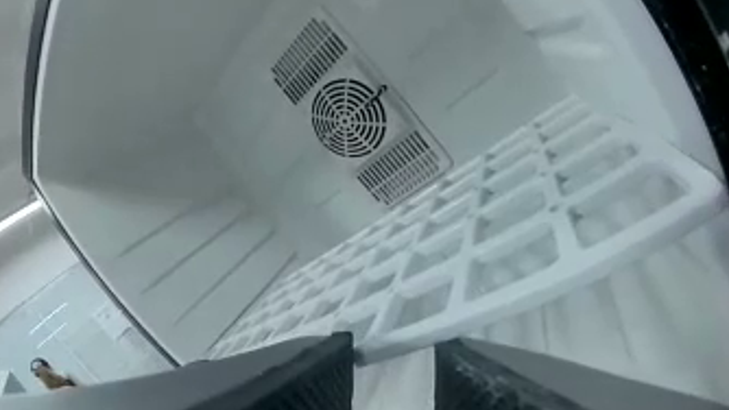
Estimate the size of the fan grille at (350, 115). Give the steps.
True size ≈ 8.1 cm
Edges: (350, 77), (350, 158)
Size in pixels = 158 - 77 = 81 px
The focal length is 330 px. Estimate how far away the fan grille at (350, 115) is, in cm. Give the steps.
Distance from the camera = focal length · true size / size in pixels = 330 · 8.1 / 81 = 33.0 cm
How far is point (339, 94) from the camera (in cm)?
31.4
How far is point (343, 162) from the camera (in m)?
0.343
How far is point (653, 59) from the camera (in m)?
0.069
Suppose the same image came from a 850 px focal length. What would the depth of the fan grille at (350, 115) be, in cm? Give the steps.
Distance from the camera = focal length · true size / size in pixels = 850 · 8.1 / 81 = 85.0 cm
